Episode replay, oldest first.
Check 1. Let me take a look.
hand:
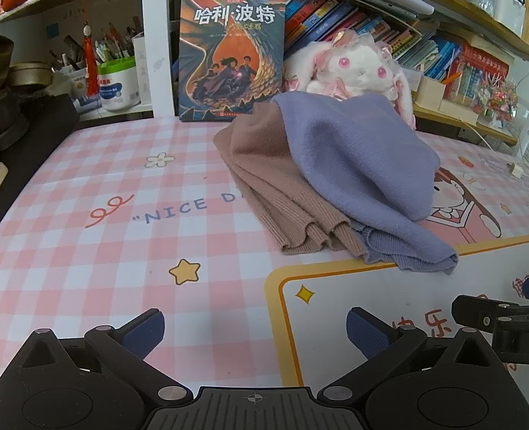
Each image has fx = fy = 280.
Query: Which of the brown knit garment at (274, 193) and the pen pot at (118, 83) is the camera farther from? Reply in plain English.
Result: It would be the pen pot.
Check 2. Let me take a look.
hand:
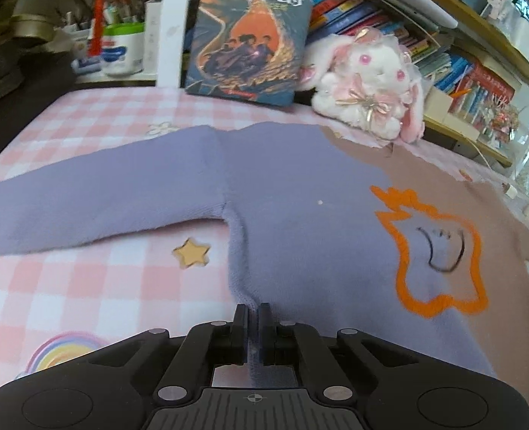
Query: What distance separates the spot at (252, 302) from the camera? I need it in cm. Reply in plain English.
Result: Around 16.1cm.
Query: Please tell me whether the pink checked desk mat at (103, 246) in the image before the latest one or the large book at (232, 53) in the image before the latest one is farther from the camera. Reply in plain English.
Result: The large book sits farther back.
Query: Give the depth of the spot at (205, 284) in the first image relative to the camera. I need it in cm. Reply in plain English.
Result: 20.9cm.
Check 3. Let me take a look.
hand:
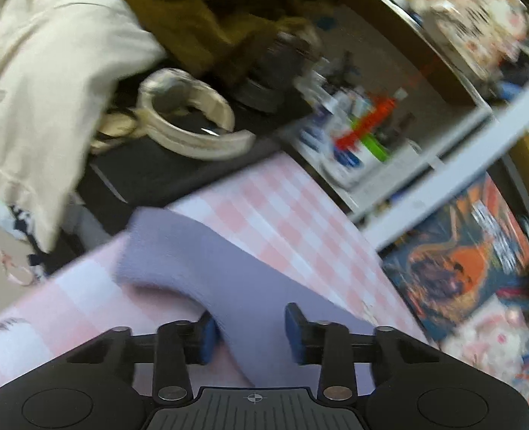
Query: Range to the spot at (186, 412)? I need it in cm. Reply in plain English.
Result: 4.8cm.
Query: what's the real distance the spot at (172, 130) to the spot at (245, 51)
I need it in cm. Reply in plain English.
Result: About 11.1cm.
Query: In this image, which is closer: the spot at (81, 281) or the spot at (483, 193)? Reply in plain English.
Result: Should be the spot at (81, 281).
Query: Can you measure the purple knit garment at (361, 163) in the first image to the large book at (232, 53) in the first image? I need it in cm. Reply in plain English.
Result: Around 28.6cm.
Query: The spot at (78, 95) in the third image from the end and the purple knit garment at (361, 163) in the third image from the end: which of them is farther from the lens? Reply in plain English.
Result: The spot at (78, 95) in the third image from the end is farther.
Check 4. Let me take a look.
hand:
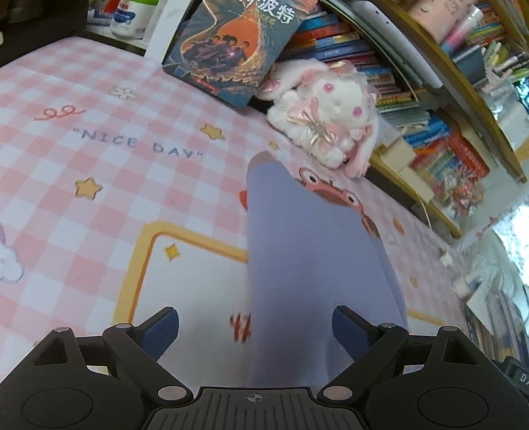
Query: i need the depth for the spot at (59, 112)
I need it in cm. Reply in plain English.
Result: Roughly 24.3cm.
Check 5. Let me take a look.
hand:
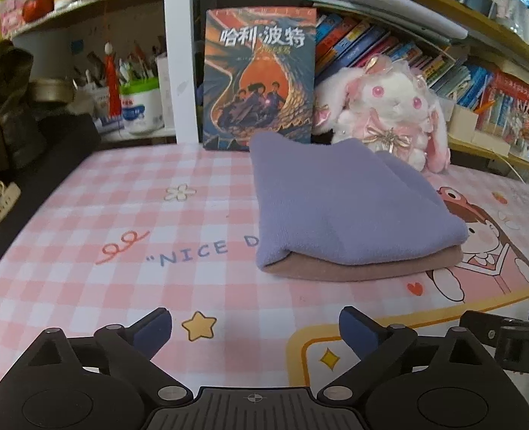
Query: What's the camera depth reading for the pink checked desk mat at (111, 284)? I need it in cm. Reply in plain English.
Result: It's roughly 21.4cm from the lens.
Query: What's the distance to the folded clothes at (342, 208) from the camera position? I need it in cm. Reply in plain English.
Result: It's roughly 22.9cm from the lens.
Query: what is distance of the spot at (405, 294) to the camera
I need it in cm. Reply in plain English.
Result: About 21.8cm.
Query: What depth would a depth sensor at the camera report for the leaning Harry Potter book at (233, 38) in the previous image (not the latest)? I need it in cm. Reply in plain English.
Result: It's 38.7cm away.
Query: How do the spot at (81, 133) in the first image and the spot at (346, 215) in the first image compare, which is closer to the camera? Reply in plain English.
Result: The spot at (346, 215) in the first image is closer.
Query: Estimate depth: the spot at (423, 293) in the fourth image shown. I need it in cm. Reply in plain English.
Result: Close to 42.2cm.
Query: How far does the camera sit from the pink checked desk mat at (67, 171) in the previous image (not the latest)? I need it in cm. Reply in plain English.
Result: The depth is 20.7cm.
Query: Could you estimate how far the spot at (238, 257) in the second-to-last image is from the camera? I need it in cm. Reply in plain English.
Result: 25.5cm from the camera.
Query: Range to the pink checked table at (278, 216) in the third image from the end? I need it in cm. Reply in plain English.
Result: 28.1cm, roughly.
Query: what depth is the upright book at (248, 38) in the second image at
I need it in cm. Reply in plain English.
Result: I'd estimate 35.2cm.
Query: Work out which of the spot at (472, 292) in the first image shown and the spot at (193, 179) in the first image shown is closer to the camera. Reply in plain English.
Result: Should be the spot at (472, 292) in the first image shown.
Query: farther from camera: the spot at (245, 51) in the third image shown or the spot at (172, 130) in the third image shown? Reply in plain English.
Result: The spot at (245, 51) in the third image shown is further.
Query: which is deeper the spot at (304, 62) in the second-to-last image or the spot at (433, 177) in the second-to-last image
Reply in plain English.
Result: The spot at (433, 177) in the second-to-last image, by depth.
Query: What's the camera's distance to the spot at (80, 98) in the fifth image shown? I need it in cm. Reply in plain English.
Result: Roughly 47.4cm.
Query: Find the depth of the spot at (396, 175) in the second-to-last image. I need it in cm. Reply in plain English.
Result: I'd say 61.3cm.
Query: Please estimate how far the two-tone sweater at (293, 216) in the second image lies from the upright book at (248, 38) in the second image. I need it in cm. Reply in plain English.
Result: Roughly 29.2cm.
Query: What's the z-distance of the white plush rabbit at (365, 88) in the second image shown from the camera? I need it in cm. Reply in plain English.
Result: About 38.6cm.
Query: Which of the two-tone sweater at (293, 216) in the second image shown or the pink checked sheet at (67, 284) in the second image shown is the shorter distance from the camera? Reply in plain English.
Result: The pink checked sheet is in front.
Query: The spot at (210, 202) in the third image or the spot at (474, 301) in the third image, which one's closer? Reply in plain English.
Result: Looks like the spot at (210, 202) in the third image.
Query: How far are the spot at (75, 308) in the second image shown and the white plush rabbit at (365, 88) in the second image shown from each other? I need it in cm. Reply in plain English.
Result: Roughly 44.6cm in a straight line.
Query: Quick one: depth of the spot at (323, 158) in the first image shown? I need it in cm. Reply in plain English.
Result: Its depth is about 23.3cm.
